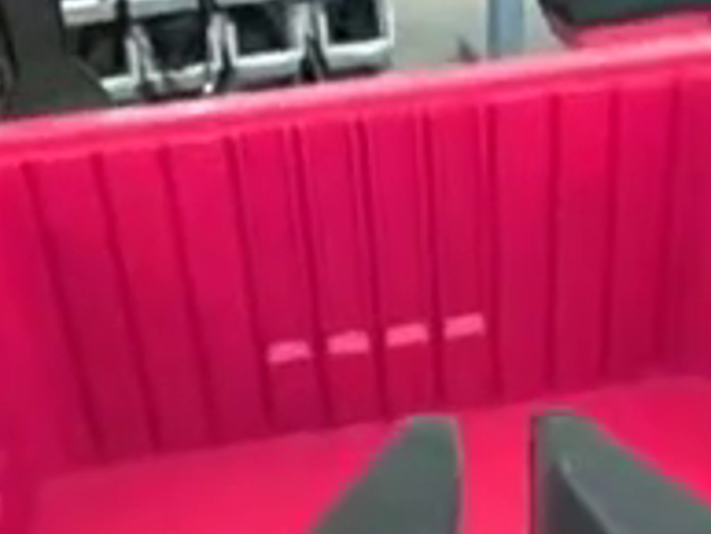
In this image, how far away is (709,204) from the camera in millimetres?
602

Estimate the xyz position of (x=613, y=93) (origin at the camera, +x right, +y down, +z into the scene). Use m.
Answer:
(0.126, -0.084, 0.575)

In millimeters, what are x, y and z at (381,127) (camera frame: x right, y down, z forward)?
(13, -66, 563)

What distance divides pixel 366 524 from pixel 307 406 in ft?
1.835

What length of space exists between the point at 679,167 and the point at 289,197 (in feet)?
0.651

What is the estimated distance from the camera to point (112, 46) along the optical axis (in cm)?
236.0

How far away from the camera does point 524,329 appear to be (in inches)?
25.08

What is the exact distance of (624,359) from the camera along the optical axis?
25.86 inches

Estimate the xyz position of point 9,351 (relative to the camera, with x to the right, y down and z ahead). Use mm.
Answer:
(-165, 40, 570)

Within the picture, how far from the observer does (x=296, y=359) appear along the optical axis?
620mm

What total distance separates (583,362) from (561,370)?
1.3cm

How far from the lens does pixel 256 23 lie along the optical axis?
8.055 feet

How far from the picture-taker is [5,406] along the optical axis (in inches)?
22.57

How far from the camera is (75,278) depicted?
575 mm

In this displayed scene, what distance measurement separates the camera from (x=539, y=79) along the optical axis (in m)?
0.569
